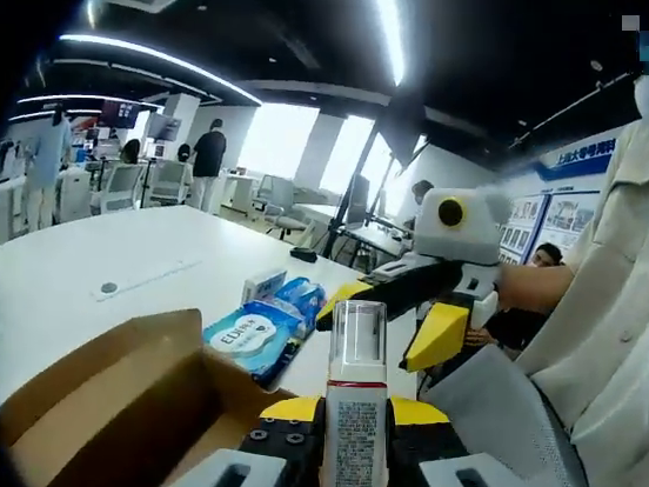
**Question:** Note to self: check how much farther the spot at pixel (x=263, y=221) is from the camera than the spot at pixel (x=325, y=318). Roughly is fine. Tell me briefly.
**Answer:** It's 13 ft farther away.

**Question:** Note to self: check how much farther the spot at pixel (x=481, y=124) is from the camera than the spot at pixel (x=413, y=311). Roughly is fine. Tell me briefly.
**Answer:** It's 6 ft farther away.

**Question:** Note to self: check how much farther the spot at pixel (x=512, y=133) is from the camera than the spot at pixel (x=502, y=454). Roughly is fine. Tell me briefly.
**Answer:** It's 7 ft farther away.

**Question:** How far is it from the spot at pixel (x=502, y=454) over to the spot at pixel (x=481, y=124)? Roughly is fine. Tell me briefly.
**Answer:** Straight line: 12 ft.

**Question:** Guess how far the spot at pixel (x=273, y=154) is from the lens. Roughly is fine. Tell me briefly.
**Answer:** Estimated at 16 ft.

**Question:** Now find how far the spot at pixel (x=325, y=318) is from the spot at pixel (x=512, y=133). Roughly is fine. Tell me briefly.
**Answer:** It's about 12 ft.

